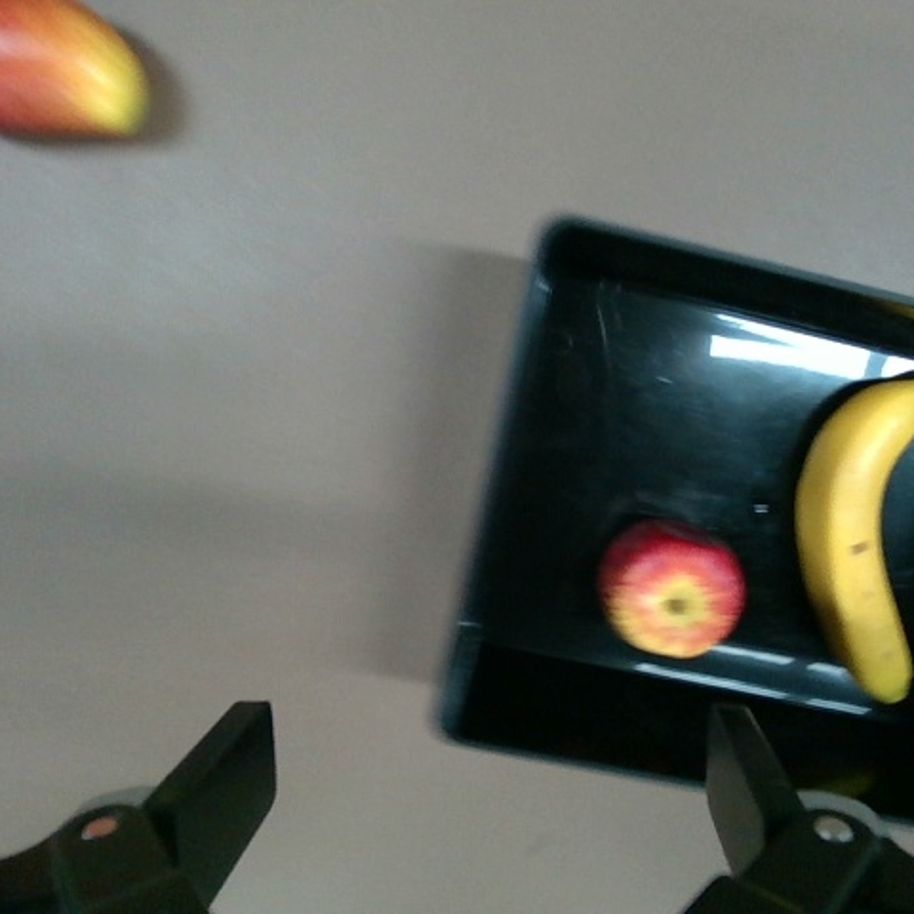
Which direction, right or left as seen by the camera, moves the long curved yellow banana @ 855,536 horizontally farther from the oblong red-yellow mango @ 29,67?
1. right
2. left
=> 1
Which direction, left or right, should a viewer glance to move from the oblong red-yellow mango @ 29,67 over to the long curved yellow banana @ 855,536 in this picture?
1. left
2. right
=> 2
